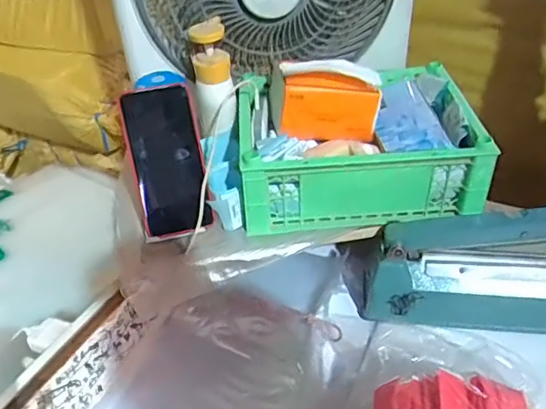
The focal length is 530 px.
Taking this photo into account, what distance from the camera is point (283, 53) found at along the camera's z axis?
712 mm

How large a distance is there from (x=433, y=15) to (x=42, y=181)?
2.742 ft

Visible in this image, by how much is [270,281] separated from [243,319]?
126 mm

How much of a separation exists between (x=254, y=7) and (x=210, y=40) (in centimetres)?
7.2

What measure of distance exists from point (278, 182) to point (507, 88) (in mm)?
745

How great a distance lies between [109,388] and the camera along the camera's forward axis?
569mm

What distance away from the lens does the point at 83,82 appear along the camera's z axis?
1.118 m

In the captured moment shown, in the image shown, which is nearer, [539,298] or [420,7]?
[539,298]

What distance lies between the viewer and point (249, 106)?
2.221ft

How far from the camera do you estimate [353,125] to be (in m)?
0.657

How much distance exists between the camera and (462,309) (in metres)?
0.618

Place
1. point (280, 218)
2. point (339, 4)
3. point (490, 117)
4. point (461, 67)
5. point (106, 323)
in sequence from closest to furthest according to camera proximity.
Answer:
point (106, 323) → point (280, 218) → point (339, 4) → point (461, 67) → point (490, 117)

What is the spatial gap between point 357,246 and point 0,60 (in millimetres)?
935

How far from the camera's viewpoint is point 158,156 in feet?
1.926

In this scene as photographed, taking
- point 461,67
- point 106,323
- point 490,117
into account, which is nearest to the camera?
point 106,323

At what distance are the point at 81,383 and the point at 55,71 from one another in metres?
0.804

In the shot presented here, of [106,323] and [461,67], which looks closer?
[106,323]

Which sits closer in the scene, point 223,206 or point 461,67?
point 223,206

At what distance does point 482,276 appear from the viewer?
23.70 inches

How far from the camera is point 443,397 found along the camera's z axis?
44.7cm

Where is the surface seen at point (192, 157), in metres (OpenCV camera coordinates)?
(-0.091, -0.053, 0.594)

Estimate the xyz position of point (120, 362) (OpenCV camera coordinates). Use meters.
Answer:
(-0.168, 0.174, 0.586)

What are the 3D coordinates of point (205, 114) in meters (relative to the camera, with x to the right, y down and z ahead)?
(-0.088, -0.117, 0.686)
